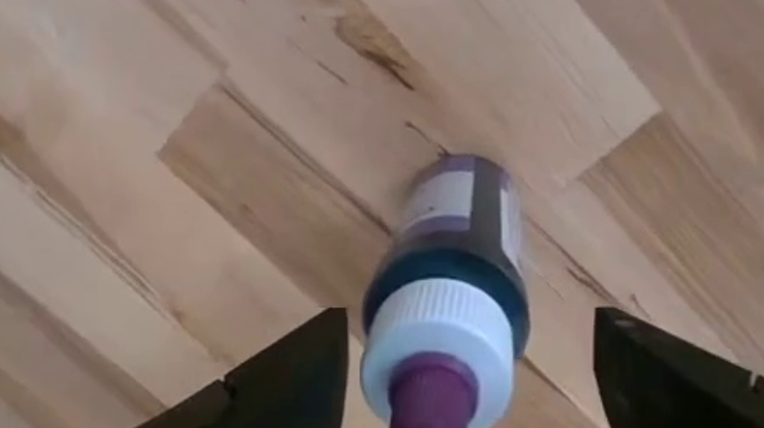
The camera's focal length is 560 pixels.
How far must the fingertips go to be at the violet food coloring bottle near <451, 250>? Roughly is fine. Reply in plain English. The gap is 17 mm.
